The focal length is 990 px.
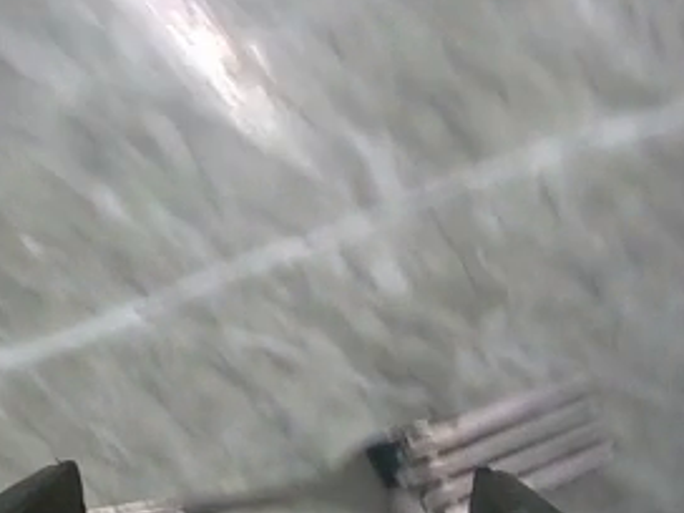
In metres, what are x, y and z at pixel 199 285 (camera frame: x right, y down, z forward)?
(-0.031, 0.007, 0.216)

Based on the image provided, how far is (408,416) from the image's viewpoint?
0.210 meters

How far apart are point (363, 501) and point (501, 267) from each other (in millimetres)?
62

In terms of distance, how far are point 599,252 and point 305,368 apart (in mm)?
66

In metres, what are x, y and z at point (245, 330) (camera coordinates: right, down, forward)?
(-0.021, 0.016, 0.216)

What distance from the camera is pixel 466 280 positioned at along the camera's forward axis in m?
0.201

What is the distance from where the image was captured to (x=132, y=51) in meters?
0.209

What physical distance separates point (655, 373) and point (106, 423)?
124 mm

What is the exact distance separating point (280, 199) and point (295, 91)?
0.87 inches

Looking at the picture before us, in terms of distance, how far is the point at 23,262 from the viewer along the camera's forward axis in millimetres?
227

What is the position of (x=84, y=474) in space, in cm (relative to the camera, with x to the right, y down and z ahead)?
(-6.3, 5.3, 23.6)

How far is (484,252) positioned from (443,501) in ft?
0.183

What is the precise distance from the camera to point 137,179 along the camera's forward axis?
0.215m

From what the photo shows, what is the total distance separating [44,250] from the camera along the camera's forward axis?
22.5cm

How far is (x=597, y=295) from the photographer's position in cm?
19.5

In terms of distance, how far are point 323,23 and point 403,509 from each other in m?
0.103

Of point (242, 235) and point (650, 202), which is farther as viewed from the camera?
point (242, 235)

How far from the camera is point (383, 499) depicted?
21.6cm

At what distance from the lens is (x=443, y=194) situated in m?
0.198

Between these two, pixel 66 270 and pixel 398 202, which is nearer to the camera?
pixel 398 202
